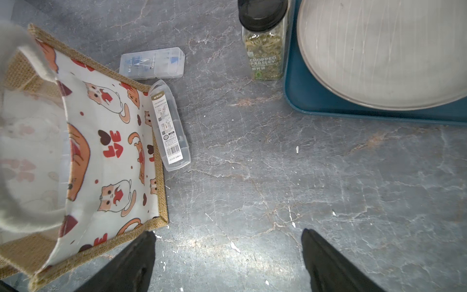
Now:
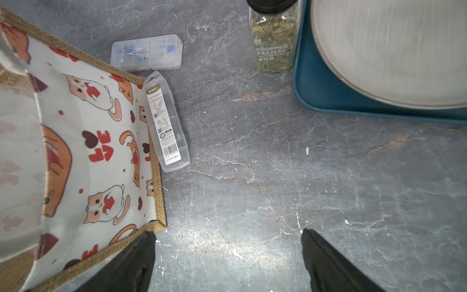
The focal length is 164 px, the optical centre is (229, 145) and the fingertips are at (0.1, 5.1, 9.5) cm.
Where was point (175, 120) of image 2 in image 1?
[177, 123]
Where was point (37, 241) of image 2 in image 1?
[61, 220]
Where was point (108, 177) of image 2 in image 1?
[118, 172]
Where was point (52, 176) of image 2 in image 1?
[75, 166]
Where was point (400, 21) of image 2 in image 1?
[373, 36]
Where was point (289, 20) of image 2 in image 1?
[276, 36]
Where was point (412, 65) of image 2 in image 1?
[385, 73]
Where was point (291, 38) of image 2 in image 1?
[278, 50]
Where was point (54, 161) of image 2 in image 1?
[77, 153]
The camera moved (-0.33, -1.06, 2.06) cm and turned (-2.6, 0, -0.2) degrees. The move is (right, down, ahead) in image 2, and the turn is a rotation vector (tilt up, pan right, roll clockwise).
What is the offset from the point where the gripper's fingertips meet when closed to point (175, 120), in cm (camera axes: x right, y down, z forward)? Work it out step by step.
Match in image 1: (177, 123)
Lens distortion: small
With the camera's turn undone = (177, 123) rotated by (2.6, 0, 0.2) degrees = (177, 115)
Disparity in y = 115 - 120 = -5 px, too small to triangulate
Estimated depth: about 23.4 cm
Right of the camera: about -7.7 cm
Down from the camera: about -3.4 cm
Offset = (right, down, depth) - fingertips = (-7.7, -3.4, 23.4) - (0.1, 5.1, 9.5) = (-7.8, -8.5, 13.9) cm
Would closing now pinch that exact spot? no
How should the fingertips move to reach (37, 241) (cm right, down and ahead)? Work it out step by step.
Match in image 1: (61, 220)
Lens distortion: small
With the camera's turn undone = (61, 220) rotated by (2.6, 0, 0.2) degrees = (64, 211)
Disparity in y = 211 - 241 = -30 px
Pixels from centre = 211 - 145 = 66 px
Depth = (focal length * move down - pixels from centre * move ahead) / disparity = (164 * (-1.06) - 66 * 2.06) / (-30) = (-173.84 - 135.96) / (-30) = -309.8 / (-30) = 10.3 cm
Right of the camera: about -12.1 cm
Down from the camera: about 5.6 cm
Offset = (right, down, depth) - fingertips = (-12.1, 5.6, 10.3) - (0.1, 5.1, 9.5) = (-12.2, 0.5, 0.8) cm
Would closing now pinch that exact spot? no
